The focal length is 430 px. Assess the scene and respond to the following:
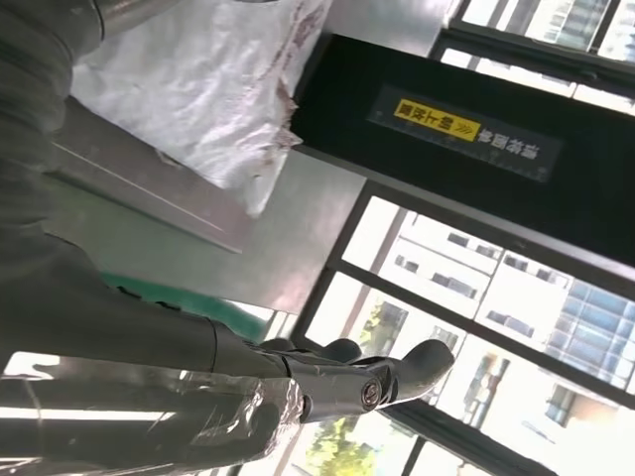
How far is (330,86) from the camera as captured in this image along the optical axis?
493 mm

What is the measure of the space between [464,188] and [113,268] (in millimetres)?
343

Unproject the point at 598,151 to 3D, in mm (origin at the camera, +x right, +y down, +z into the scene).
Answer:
(266, -82, 385)

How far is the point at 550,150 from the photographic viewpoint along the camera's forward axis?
15.75 inches

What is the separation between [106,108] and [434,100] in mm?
314

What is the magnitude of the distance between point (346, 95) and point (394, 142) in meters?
0.082

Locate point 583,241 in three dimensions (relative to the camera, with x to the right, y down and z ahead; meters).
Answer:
(0.243, 0.003, 0.373)

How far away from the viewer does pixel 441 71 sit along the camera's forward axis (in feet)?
1.493

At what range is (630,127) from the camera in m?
0.381

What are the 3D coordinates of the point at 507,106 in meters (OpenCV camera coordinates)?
(0.194, -0.134, 0.423)

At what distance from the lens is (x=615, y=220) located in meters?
0.368

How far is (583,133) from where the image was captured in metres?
0.393

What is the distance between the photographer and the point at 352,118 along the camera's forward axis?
1.558 ft

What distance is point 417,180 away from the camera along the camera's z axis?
43.6 centimetres

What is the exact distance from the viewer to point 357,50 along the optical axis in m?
0.493

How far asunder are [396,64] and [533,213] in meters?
0.222

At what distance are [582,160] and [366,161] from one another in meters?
0.210
